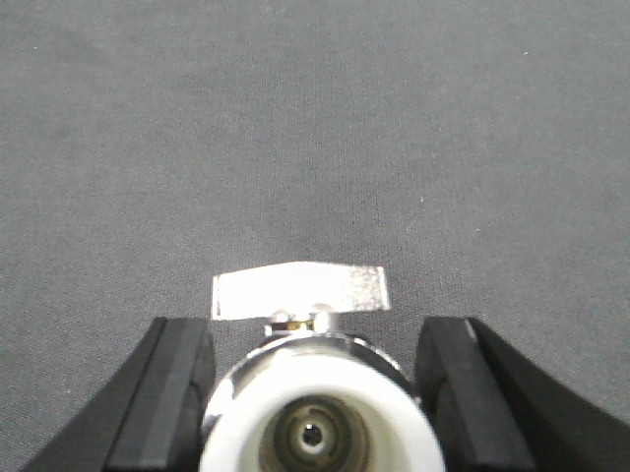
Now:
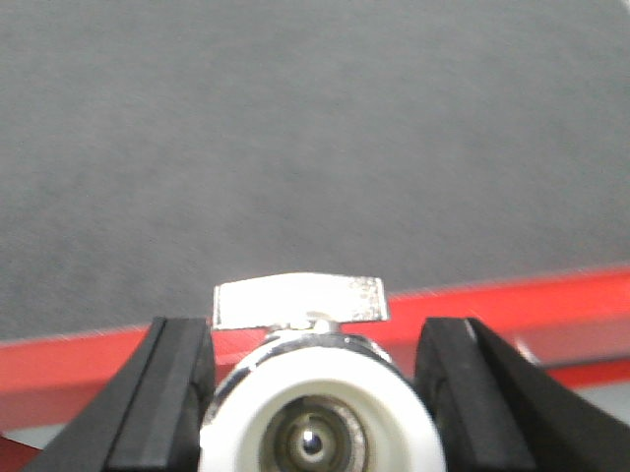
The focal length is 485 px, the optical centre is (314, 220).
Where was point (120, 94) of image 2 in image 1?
[176, 212]
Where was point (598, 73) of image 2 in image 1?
out of view
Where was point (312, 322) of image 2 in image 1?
moved
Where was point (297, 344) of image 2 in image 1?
moved
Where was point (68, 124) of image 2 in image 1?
[113, 250]
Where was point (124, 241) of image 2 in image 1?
hidden
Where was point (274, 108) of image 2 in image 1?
[358, 250]
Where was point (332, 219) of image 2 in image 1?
hidden
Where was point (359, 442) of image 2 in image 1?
moved
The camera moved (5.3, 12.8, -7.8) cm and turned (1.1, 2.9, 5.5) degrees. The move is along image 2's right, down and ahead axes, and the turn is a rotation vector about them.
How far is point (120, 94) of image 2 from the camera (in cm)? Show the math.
Same point in image 1: (176, 212)
Lens distortion: small
Without the rotation = (176, 212) rotated by (-1.1, -2.9, -5.5) degrees = (149, 236)
Disparity in y = 236 - 94 = 142 px
Pixels from centre = 236 - 220 = 16 px
Depth = (focal length * move down - pixels from centre * move ahead) / disparity = (485 * 12.8 - 16 * (-7.8)) / 142 = (6208 - (-124.8)) / 142 = 6332.8 / 142 = 44.6 cm
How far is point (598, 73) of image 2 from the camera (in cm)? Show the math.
Same point in image 1: out of view, so can't triangulate
Depth by eye: about 47.0 cm
